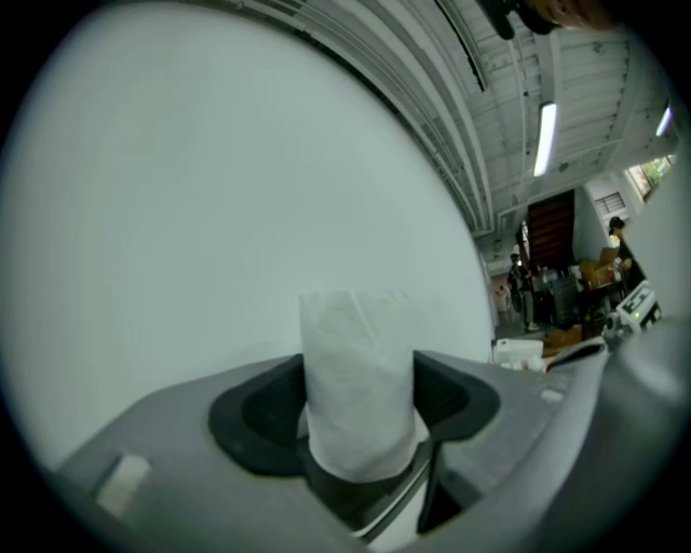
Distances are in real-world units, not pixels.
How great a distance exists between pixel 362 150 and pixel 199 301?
16.70 inches

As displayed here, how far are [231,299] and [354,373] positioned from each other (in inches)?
4.20

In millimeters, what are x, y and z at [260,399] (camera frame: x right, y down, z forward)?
(-39, 55, 56)

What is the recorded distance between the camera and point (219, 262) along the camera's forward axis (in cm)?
11.1

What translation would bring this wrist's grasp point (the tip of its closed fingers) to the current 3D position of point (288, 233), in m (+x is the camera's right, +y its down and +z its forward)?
(-0.072, -0.097, 0.053)

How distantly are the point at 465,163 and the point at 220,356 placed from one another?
2.324 meters

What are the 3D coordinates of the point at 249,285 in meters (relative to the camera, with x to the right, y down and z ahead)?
(-0.084, 0.009, 0.125)

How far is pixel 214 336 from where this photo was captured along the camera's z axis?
0.315 feet

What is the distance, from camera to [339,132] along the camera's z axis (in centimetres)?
28.8

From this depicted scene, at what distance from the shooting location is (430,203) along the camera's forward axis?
67.7 centimetres

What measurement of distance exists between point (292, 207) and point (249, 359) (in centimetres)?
15.6

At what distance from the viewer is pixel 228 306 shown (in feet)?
0.357

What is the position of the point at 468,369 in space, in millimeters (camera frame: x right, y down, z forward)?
(60, 48, 65)

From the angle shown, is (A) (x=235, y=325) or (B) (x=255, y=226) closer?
(A) (x=235, y=325)

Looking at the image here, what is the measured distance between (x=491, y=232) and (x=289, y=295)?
5006 millimetres

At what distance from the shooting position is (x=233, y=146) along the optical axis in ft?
0.422

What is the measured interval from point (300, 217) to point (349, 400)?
0.178 metres

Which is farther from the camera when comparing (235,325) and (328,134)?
(328,134)

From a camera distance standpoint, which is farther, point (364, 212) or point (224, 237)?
point (364, 212)

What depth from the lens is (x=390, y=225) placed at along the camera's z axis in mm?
329

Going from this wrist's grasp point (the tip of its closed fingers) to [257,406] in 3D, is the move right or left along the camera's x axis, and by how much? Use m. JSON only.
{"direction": "left", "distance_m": 0.048}

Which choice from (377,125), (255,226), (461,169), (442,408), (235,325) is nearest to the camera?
(442,408)

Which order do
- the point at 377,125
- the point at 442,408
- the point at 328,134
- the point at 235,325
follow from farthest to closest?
the point at 377,125
the point at 328,134
the point at 235,325
the point at 442,408

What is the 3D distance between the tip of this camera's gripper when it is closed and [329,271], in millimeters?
104

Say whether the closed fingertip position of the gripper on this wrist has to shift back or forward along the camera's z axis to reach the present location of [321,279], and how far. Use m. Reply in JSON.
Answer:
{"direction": "forward", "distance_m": 0.070}

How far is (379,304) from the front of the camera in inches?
3.86

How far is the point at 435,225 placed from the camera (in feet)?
2.052
